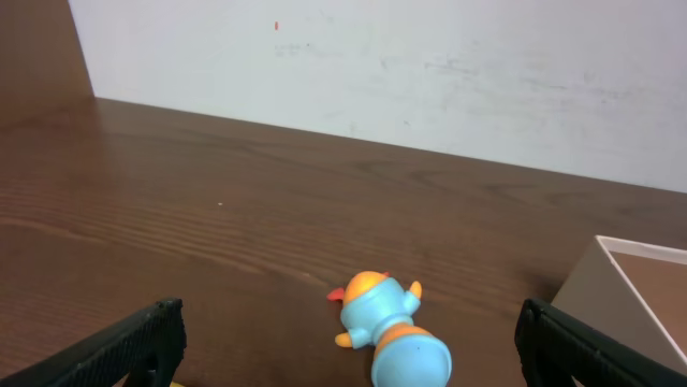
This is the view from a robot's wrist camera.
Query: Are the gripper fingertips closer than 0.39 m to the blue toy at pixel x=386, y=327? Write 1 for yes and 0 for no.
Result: 1
